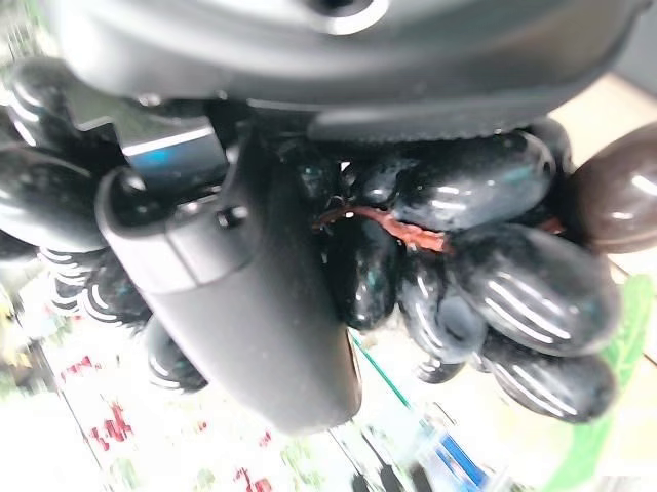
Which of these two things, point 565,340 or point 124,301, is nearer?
point 565,340

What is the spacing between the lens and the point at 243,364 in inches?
2.76

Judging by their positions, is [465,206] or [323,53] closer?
[323,53]

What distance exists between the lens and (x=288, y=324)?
6.7 cm

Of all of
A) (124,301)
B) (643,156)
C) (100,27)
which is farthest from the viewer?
(124,301)

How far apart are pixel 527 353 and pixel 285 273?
0.063 m

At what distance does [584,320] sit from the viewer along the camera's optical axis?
6.1 cm

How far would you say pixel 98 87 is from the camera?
50mm

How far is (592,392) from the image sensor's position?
0.236 ft

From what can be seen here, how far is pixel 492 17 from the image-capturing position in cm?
3.9

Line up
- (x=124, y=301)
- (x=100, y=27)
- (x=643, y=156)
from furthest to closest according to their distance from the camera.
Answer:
1. (x=124, y=301)
2. (x=643, y=156)
3. (x=100, y=27)

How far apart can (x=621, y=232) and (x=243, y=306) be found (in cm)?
8.2

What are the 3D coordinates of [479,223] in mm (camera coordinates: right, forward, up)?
(34, 68, 8)

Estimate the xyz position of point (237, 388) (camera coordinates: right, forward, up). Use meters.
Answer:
(-0.021, 0.076, -0.032)

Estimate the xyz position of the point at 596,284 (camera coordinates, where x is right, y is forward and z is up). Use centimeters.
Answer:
(5.6, 6.3, -0.5)

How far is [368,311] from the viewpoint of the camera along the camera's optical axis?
0.078 metres

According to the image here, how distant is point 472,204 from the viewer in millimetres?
66

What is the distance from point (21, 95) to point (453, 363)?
12.8 centimetres

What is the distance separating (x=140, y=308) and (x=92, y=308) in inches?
0.50

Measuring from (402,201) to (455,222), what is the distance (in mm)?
13

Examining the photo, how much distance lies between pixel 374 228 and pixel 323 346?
3.2cm

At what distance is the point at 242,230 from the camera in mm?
54

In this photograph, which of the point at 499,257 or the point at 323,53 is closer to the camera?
the point at 323,53
